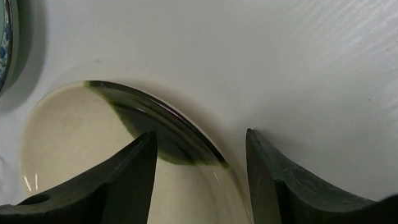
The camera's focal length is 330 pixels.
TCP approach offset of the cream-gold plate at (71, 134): 23 millimetres
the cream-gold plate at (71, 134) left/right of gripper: Left
